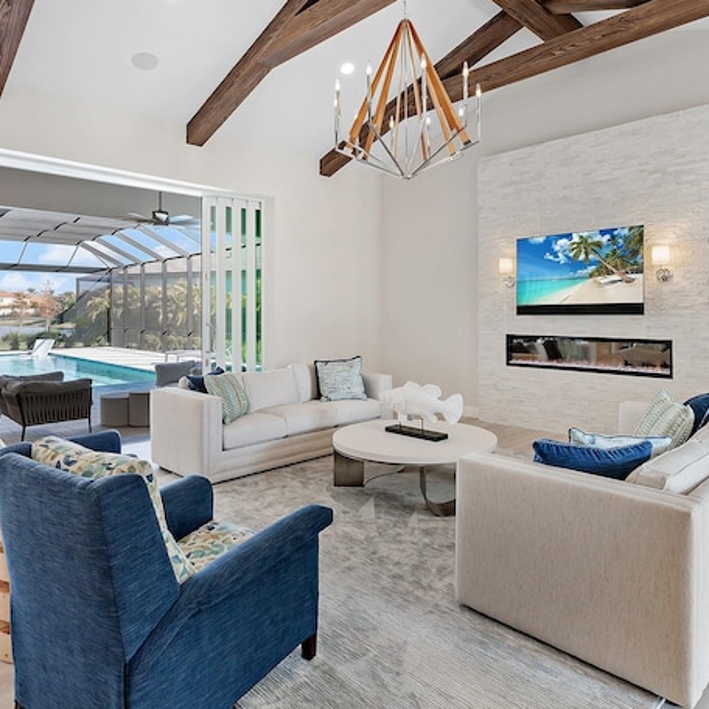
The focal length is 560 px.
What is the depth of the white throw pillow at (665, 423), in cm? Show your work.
Endpoints: (644, 410), (690, 435)
Actual size ≈ 26.1 cm
Size in the image = √((690 - 644)² + (435 - 410)²) = 52 px
Distance from the camera = focal length × actual size / size in the image = 560 × 26.1 / 52 = 281.1 cm
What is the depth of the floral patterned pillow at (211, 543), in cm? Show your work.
Endpoints: (190, 567), (251, 530)
Actual size ≈ 26.7 cm
Size in the image = √((251 - 190)² + (567 - 530)²) = 71 px
Distance from the camera = focal length × actual size / size in the image = 560 × 26.7 / 71 = 210.6 cm
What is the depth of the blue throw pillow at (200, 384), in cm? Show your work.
Endpoints: (186, 382), (224, 372)
Actual size ≈ 32.8 cm
Size in the image = √((224 - 186)² + (382 - 372)²) = 39 px
Distance from the camera = focal length × actual size / size in the image = 560 × 32.8 / 39 = 471.0 cm
